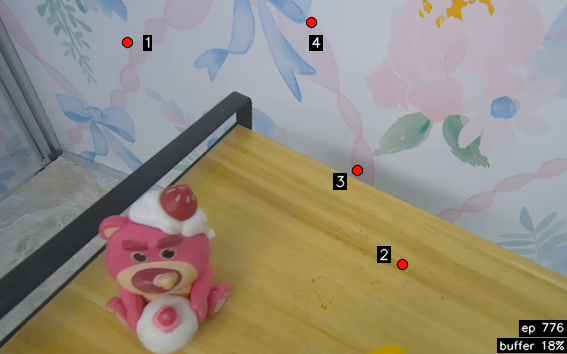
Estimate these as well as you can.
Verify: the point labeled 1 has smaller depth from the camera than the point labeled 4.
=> no
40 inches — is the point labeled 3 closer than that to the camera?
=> yes
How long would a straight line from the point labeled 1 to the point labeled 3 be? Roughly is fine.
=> 14 inches
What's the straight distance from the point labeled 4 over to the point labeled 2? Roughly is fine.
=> 13 inches
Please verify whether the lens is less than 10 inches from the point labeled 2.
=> yes
